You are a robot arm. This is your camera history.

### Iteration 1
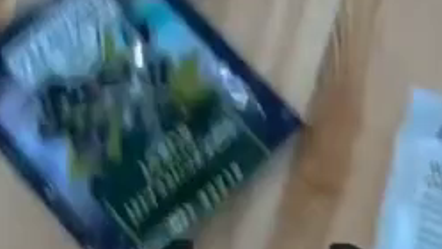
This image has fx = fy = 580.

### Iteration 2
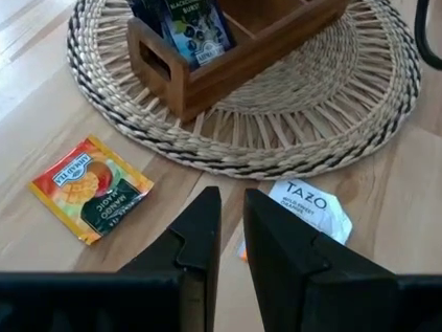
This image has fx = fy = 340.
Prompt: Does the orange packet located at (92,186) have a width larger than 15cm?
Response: No

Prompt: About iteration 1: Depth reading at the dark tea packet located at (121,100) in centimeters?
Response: Approximately 15.2cm

